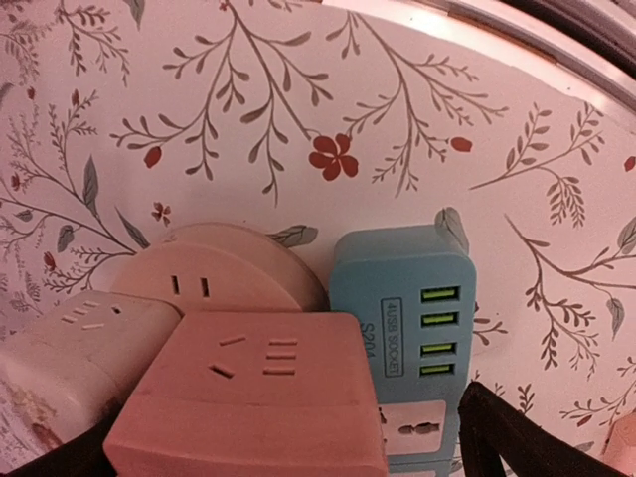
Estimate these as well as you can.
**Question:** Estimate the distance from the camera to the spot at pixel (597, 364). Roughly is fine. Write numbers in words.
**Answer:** five inches

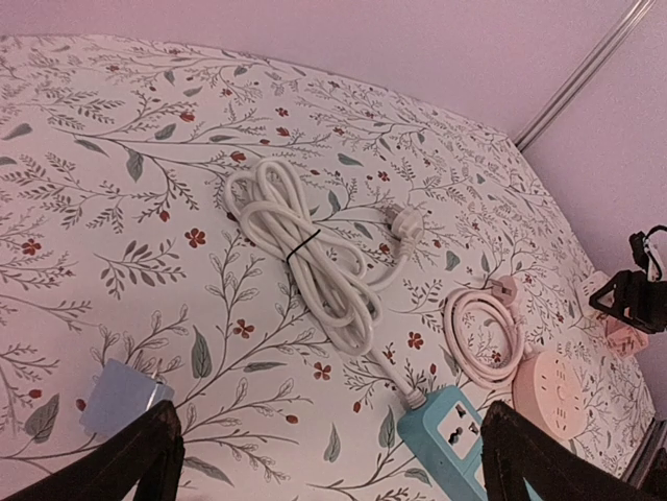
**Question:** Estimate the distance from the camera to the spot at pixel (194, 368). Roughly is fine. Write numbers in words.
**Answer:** eight inches

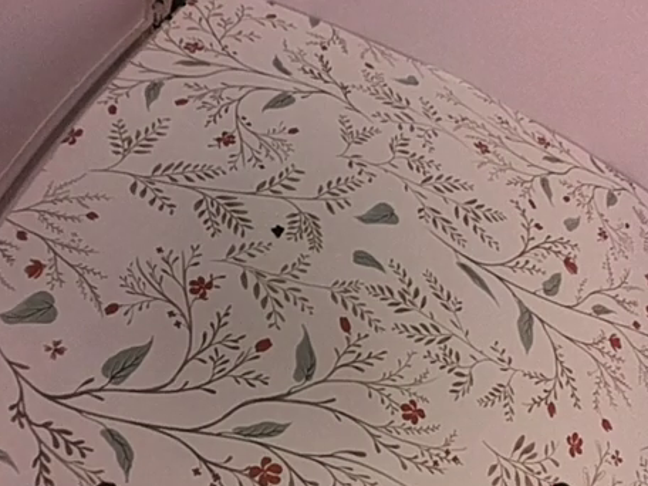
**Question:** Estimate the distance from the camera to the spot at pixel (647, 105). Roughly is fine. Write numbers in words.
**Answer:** sixteen inches

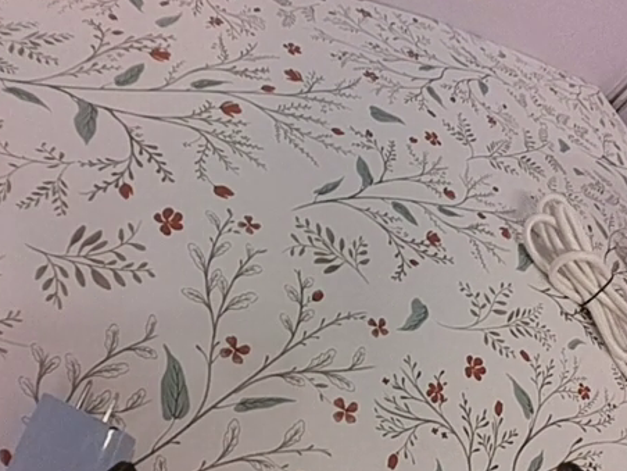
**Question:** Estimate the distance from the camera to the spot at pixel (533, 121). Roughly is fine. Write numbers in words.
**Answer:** nineteen inches

